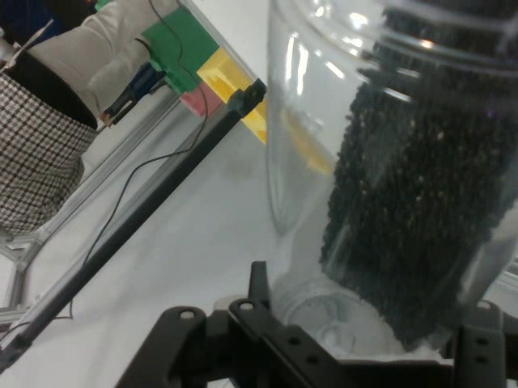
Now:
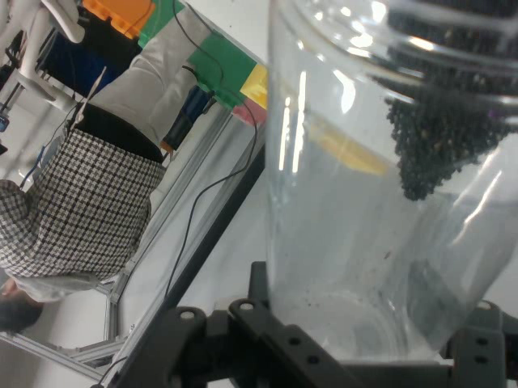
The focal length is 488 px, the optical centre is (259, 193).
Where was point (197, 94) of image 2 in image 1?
[147, 72]
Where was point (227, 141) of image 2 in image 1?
[171, 125]
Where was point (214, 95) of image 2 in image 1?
[165, 76]
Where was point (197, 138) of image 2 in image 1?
[140, 117]
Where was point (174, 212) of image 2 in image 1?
[102, 187]
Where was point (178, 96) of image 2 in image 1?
[128, 69]
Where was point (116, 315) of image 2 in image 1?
[21, 284]
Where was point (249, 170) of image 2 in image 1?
[195, 150]
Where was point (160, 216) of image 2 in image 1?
[87, 188]
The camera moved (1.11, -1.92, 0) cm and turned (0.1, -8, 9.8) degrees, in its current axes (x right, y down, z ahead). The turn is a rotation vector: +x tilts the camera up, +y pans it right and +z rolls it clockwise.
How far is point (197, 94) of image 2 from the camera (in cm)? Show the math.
In image 1: (147, 72)
Lens distortion: small
Without the rotation = (147, 72) rotated by (-0.1, 8, -9.8) degrees = (198, 90)
Disparity in y = 90 - 94 = -4 px, too small to triangulate
Depth by eye ~ 236.7 cm
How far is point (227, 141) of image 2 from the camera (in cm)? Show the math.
In image 1: (171, 125)
Lens distortion: small
Without the rotation = (171, 125) rotated by (-0.1, 8, -9.8) degrees = (230, 137)
Disparity in y = 137 - 141 = -4 px, too small to triangulate
Depth by eye ~ 254.9 cm
